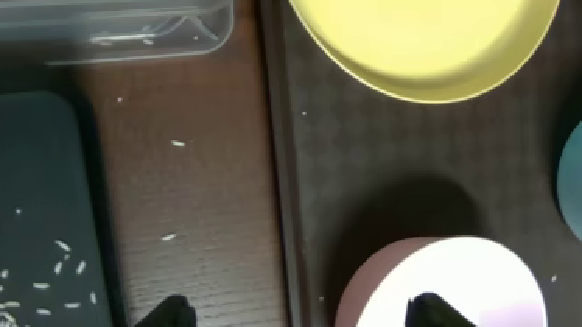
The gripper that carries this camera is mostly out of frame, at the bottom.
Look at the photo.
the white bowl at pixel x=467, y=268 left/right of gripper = right
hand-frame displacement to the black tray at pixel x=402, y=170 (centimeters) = right 6.2, down 7.2 and forward 18.7
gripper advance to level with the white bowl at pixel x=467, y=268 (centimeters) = 15.6
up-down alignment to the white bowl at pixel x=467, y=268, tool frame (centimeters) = down 11.8
